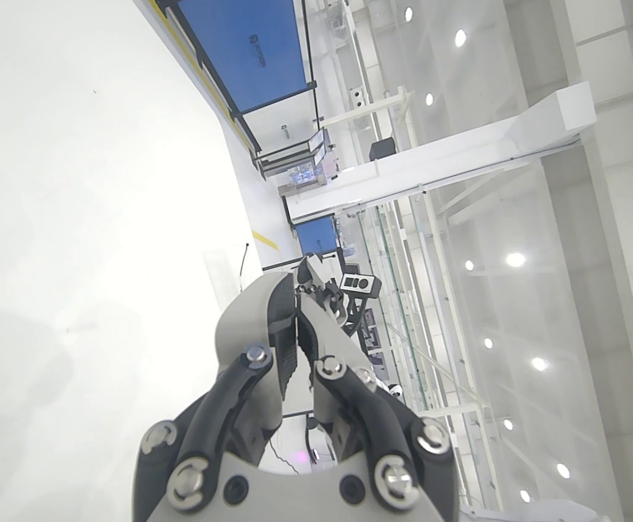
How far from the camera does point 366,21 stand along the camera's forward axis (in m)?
5.74

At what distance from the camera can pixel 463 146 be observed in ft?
12.71

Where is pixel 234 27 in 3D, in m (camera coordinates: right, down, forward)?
(-0.609, -1.686, 2.169)

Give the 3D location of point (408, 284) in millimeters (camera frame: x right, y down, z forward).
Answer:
(1781, 483, 5465)

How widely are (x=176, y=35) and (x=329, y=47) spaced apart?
4.30 meters

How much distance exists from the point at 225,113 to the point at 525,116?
3302mm

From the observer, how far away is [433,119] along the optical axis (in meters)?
4.97

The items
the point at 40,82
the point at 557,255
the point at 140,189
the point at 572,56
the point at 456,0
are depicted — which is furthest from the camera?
the point at 456,0

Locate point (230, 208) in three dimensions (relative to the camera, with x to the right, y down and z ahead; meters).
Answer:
(-0.177, -0.105, 0.566)

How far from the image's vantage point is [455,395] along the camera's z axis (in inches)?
204.75

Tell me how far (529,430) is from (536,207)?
3.37m

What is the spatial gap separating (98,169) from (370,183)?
4.38 metres

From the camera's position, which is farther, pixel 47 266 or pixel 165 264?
pixel 165 264

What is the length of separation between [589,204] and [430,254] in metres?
2.31

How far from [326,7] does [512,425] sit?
794.7 cm

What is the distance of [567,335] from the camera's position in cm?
359.3

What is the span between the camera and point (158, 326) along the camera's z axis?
0.25 m

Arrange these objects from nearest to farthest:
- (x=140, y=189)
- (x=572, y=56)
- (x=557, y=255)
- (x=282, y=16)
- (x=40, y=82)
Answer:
(x=40, y=82)
(x=140, y=189)
(x=282, y=16)
(x=572, y=56)
(x=557, y=255)

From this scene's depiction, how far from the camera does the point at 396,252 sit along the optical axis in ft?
17.98

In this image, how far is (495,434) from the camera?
15.809 ft

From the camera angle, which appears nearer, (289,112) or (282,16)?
(282,16)

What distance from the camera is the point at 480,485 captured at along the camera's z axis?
4.73m
